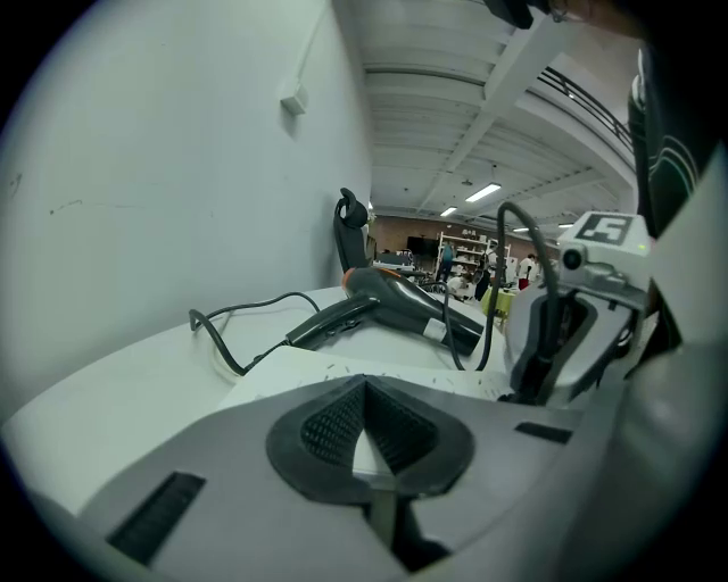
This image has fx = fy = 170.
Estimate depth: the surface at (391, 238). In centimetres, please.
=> Estimated at 413.5 centimetres.
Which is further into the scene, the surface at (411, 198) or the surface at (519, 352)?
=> The surface at (411, 198) is further away.
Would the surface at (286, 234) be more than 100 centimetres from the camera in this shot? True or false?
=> false
